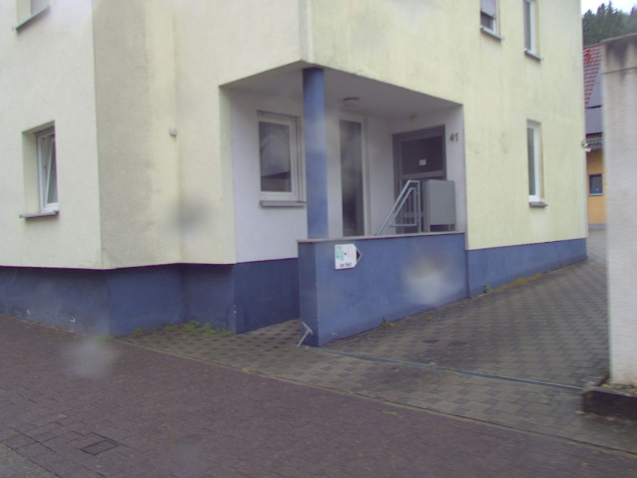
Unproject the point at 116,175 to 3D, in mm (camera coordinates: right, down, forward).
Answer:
(-2582, -797, 7465)

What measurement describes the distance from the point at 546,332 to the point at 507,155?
433 centimetres

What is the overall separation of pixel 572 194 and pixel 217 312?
8508 millimetres

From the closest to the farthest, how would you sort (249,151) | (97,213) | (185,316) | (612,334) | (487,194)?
(612,334)
(97,213)
(249,151)
(185,316)
(487,194)

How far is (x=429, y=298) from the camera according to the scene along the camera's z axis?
8254 mm

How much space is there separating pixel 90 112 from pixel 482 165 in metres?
5.92

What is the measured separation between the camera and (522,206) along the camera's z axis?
10.5 meters

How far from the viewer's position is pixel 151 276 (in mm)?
7950

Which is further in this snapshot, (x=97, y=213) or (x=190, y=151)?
(x=190, y=151)

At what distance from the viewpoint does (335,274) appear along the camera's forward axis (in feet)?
22.2

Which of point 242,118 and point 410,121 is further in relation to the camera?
point 410,121

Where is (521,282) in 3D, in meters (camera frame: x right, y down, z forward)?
(3.65, 0.76, 10.32)

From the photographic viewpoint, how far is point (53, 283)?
8.59 meters

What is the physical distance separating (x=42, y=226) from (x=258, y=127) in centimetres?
347

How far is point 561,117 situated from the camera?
477 inches

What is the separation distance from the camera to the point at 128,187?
24.8ft

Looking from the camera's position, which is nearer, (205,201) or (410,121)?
(205,201)

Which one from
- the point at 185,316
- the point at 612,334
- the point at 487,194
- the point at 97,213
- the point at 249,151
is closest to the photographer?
the point at 612,334

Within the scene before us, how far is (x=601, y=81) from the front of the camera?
4.08 meters

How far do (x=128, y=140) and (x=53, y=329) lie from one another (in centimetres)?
303

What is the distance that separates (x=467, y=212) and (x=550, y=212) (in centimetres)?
330

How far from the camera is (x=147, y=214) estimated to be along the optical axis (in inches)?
307

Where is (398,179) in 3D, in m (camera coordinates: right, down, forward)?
(1.42, -1.03, 10.17)
